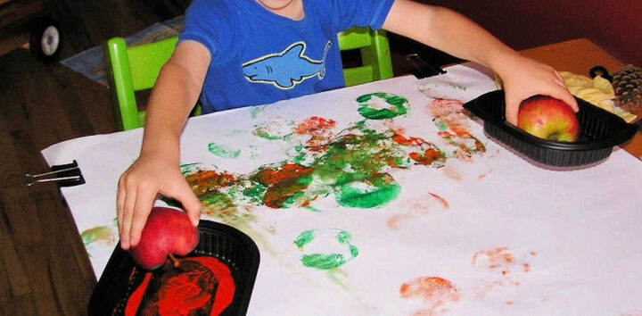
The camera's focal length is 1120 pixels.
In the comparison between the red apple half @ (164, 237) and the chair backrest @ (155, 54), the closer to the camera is the red apple half.
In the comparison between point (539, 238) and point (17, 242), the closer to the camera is point (539, 238).
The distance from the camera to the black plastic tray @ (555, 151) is 1.24 meters.
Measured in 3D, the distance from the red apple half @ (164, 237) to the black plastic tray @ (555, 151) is 0.44 meters.
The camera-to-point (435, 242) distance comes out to 1.19 meters.
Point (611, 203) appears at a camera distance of 1.24 meters.
